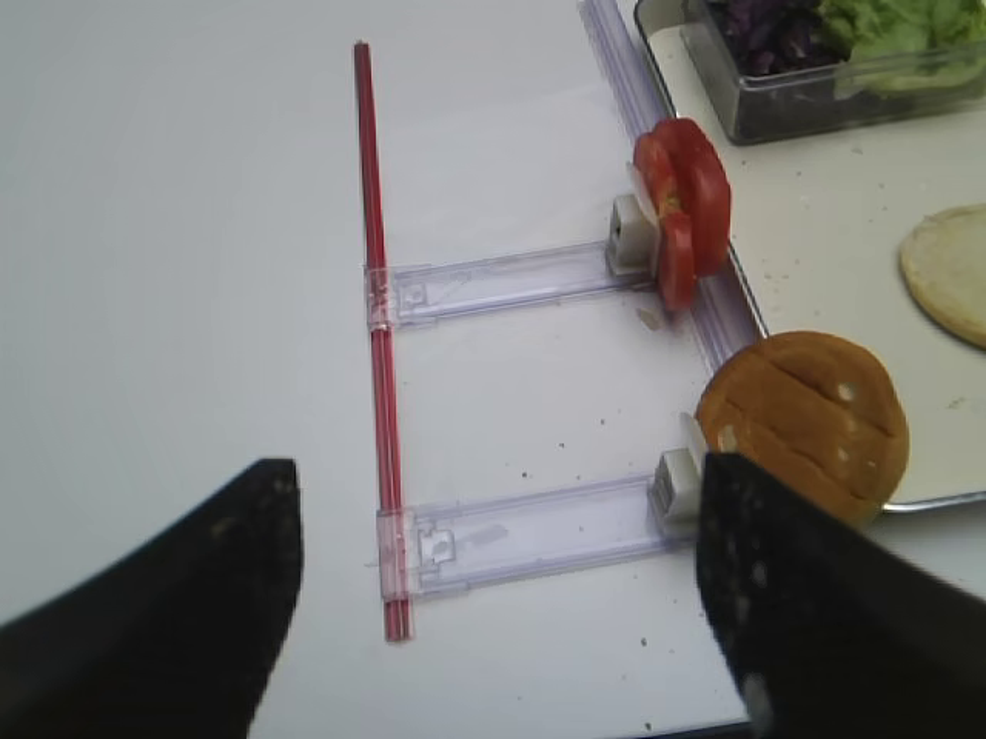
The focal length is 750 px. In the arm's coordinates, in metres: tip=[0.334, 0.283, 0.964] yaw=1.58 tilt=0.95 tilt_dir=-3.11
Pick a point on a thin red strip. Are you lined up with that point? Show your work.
Thin red strip: at (381, 342)
Going straight down, the gripper lands at: (516, 697)
Gap right in the picture ≈ -0.065 m
Gap up in the picture ≈ 0.169 m
Picture right, in the arm's axes = (cos(yaw), sin(yaw)) = (cos(1.58), sin(1.58)) = (-0.009, 1.000)
Picture up, in the arm's axes = (-sin(yaw), cos(yaw)) = (-1.000, -0.009)
Move = gap right × picture right + gap up × picture up = -0.065 × (-0.009, 1.000) + 0.169 × (-1.000, -0.009) = (-0.168, -0.067) m
Target = tip + move = (0.334, 0.283) + (-0.168, -0.067) = (0.166, 0.216) m
Length of the move = √((-0.168)² + (-0.067)²) = 0.181 m
Lined up (within 0.02 m)? 0.181 ≥ 0.02, so no
